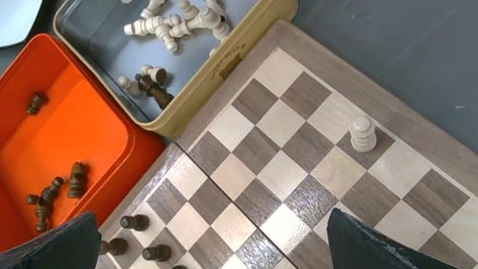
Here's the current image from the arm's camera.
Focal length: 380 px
(1) Relative to the photo, should the board near column 239, row 199 be pushed down or up so it arrives at the orange tray near column 7, row 155?
Solution: Up
(2) which direction does the board near column 239, row 199 need to be dragged to reach the orange tray near column 7, row 155, right or left?
Solution: Left
(3) Tell me whether the board near column 239, row 199 has to head closer to the camera or farther from the camera to reach the orange tray near column 7, row 155.
Solution: Farther
